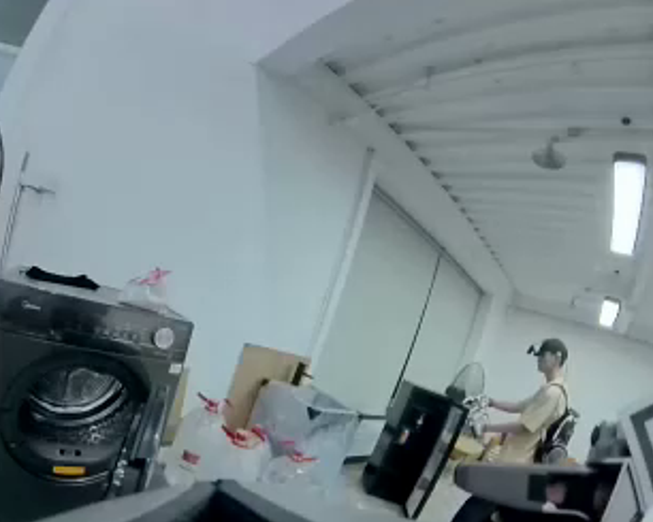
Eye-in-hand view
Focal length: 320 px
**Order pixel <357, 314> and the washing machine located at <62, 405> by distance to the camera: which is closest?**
The washing machine located at <62, 405>, it seems.

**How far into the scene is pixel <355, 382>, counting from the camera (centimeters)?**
Roughly 303.2 cm.

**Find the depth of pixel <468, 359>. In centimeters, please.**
Estimated at 510.9 cm.

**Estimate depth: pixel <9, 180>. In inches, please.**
It's roughly 37.8 in from the lens.

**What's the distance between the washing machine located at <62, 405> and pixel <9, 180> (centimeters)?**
105.3 cm

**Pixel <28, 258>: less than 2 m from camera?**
Yes

